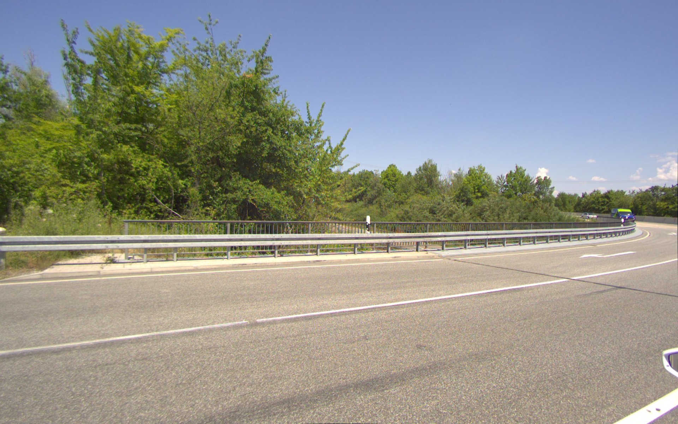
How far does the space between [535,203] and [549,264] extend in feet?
208

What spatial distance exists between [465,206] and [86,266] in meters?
74.5

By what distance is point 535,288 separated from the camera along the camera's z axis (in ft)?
23.7

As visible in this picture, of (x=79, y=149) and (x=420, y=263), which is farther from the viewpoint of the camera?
(x=79, y=149)

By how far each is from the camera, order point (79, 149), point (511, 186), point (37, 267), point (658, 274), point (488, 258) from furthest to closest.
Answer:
point (511, 186), point (79, 149), point (488, 258), point (658, 274), point (37, 267)

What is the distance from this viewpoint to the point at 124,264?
26.5 feet

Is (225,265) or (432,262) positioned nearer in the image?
(225,265)

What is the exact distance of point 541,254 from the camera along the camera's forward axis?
13.1 meters

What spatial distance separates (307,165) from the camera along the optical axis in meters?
20.9

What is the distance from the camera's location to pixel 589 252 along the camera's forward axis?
14.3 metres

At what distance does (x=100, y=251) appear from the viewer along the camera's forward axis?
31.1ft

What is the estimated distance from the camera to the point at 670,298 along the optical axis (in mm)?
6607

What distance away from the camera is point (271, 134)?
14984 millimetres

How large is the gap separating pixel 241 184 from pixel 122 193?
14.7 ft

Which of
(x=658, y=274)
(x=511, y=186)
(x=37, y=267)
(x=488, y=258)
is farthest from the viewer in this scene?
(x=511, y=186)

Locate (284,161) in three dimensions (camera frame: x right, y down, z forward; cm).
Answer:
(-262, -230, 1580)

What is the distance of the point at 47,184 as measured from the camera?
13900 millimetres

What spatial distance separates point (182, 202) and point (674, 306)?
17.0 metres

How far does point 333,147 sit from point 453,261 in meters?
11.0

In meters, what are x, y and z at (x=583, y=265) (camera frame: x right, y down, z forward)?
(7.41, 1.48, 10.63)

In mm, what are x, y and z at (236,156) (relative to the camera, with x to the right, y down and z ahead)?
(-4934, -2604, 16257)

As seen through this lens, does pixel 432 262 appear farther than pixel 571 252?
No

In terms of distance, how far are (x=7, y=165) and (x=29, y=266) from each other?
9.52m
